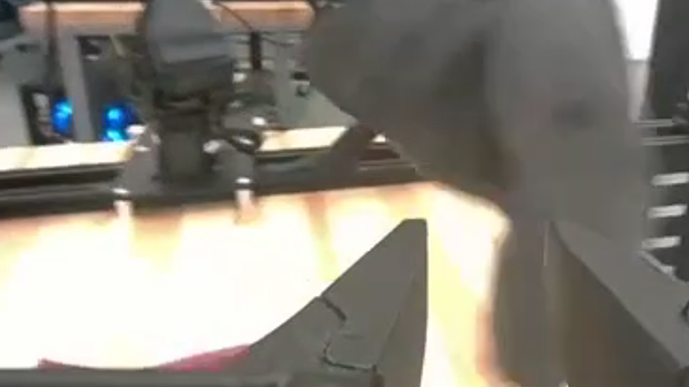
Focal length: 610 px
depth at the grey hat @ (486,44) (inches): 7
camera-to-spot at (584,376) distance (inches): 3
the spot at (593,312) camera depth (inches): 3
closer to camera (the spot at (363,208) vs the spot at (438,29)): spot at (438,29)
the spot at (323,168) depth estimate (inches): 25
